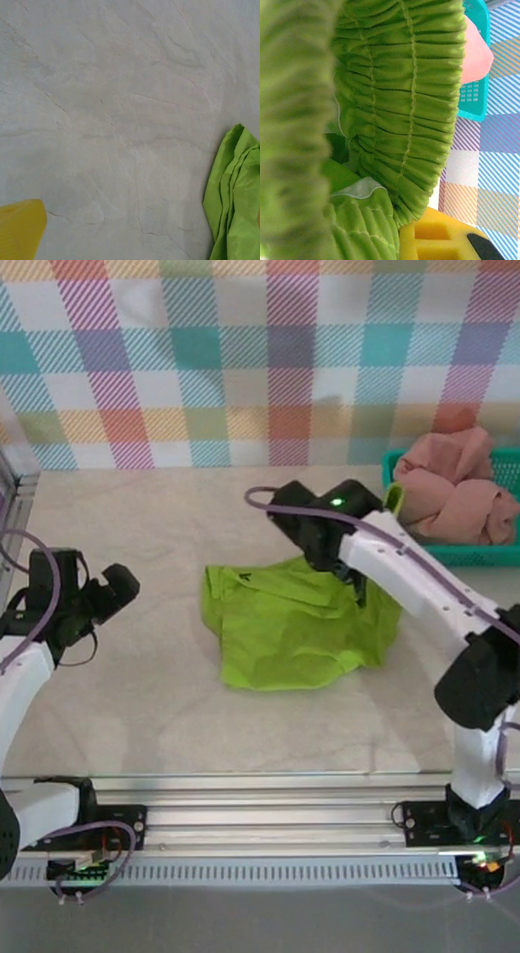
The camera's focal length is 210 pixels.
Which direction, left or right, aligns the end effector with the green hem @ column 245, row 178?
Right.

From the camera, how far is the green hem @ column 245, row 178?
Approximately 29.9 cm.

